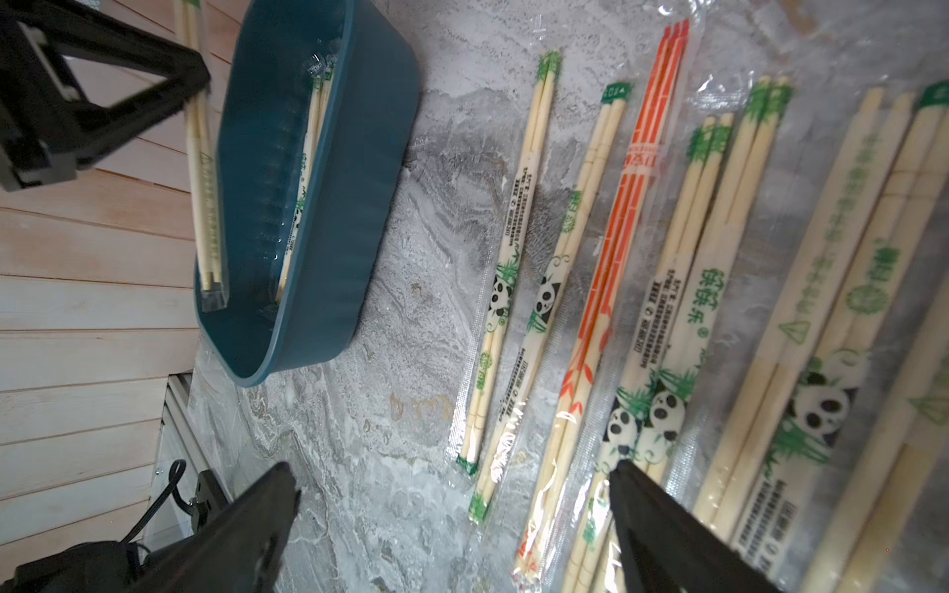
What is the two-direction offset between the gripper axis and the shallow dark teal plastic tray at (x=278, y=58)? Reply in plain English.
Just 14.2 centimetres to the left and 12.5 centimetres up.
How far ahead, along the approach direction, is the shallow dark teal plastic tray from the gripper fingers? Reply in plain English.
Roughly 24.3 centimetres ahead of the tips.
